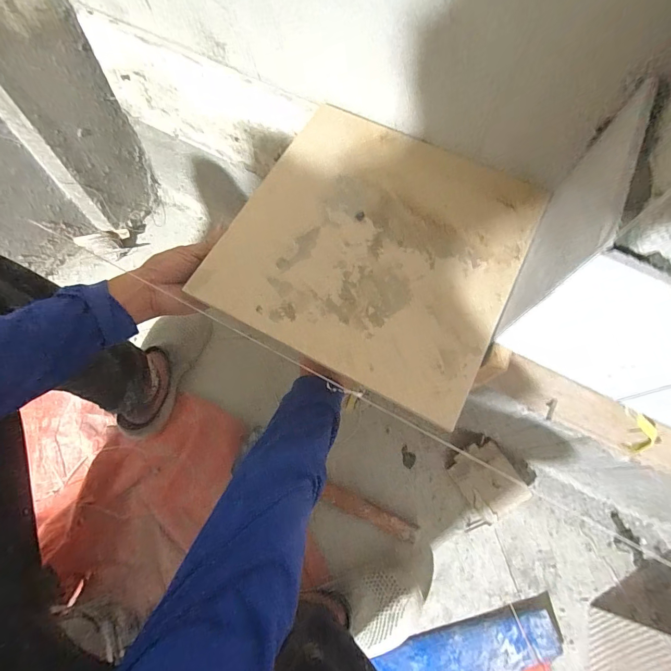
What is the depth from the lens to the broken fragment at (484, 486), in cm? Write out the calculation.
Edge pixels: (464, 450), (506, 513)
Physical size across the line of sight: about 13.3 cm
Size in pixels = sqrt((506 - 464)^2 + (513 - 450)^2) = 76 px
Focal length: about 370 px
Depth = focal length * physical size / size in pixels = 370 * 13.3 / 76 = 64.8 cm
